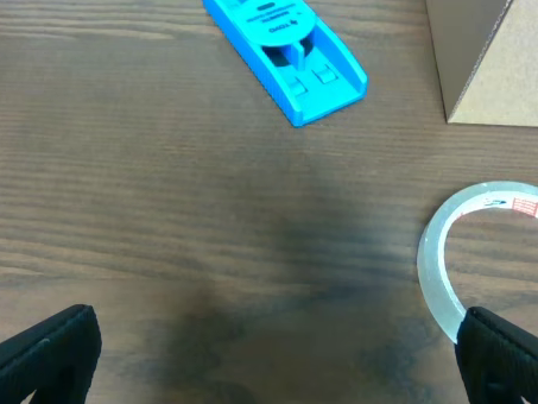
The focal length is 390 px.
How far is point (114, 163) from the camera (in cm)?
22.6
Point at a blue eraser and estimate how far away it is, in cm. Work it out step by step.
Pixel: (302, 63)
Opposite edges: (250, 66), (316, 16)
Apparent size = √((316 - 250)² + (66 - 16)²) = 83 px
True size ≈ 5.3 cm
Depth = focal length × true size / apparent size = 390 × 5.3 / 83 = 24.9 cm
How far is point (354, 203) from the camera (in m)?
0.21
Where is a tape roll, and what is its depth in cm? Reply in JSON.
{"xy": [505, 195], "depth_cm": 19.7}
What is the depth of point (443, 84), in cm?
24.0
